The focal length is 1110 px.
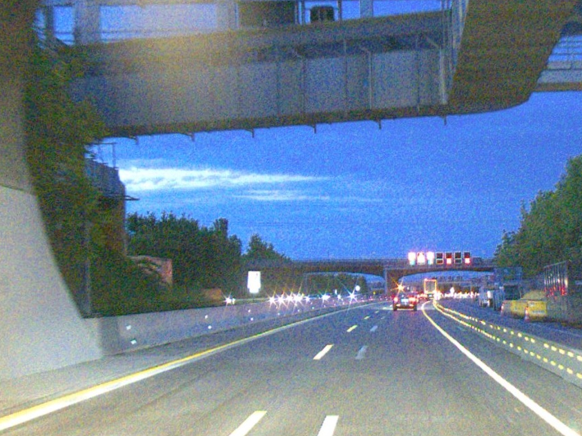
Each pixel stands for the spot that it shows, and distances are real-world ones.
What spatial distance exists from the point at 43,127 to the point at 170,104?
433cm

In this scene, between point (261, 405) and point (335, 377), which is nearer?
point (261, 405)

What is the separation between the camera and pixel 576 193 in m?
74.0

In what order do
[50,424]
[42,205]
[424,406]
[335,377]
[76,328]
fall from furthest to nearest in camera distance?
[76,328] > [42,205] > [335,377] > [424,406] > [50,424]

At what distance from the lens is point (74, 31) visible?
28.3 metres

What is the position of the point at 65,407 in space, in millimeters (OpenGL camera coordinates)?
(-2889, -2338, -14663)

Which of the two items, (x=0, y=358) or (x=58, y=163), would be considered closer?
(x=0, y=358)

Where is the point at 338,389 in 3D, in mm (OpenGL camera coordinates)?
(731, -2520, -17103)

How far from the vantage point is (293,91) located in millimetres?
23973

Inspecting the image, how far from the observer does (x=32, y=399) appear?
15.2 metres

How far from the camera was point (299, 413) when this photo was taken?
45.1 feet

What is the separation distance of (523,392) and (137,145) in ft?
45.5

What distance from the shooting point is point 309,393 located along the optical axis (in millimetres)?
16424

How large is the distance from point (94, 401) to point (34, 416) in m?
1.79

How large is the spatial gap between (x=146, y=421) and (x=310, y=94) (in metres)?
11.8

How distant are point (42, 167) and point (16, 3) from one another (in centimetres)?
528

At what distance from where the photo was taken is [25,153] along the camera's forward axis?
19.0 meters

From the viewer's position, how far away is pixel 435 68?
74.9ft

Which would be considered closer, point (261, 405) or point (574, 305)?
point (261, 405)

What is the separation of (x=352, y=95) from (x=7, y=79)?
8.88 meters

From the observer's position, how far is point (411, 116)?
2442cm

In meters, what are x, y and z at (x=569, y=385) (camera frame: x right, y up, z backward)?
(4.50, -2.59, -17.63)

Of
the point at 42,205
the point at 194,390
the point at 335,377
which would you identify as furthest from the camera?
the point at 42,205
